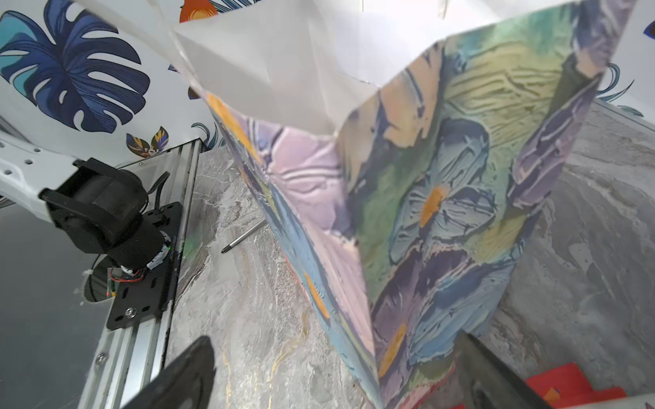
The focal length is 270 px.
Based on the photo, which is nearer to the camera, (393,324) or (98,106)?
(393,324)

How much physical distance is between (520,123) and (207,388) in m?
0.147

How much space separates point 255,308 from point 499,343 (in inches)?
10.62

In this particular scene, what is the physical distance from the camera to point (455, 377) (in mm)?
245

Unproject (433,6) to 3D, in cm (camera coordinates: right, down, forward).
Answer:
(6.2, -10.7, 15.0)

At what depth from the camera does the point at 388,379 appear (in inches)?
6.12

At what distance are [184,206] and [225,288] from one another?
205mm

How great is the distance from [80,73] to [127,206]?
1.179 ft

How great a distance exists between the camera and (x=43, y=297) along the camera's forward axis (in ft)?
1.374

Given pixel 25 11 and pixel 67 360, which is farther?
pixel 25 11

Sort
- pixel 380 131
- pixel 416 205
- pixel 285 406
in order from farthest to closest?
pixel 285 406 → pixel 416 205 → pixel 380 131

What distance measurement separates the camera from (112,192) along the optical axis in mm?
324

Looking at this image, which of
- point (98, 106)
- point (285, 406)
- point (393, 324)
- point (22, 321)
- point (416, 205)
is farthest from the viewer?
point (98, 106)

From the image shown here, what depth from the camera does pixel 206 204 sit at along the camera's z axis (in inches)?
19.19

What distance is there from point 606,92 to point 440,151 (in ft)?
2.037

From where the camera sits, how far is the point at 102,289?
0.405m

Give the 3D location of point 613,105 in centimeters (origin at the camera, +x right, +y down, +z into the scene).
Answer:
(48.4, -15.6, 43.0)

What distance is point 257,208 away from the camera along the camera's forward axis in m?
0.450

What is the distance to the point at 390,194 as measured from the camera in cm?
8.4

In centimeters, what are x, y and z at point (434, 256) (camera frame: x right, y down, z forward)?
(5.0, 2.3, 12.3)

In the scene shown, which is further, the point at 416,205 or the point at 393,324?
the point at 393,324

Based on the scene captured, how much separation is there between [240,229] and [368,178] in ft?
1.266

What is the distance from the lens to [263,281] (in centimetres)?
35.8
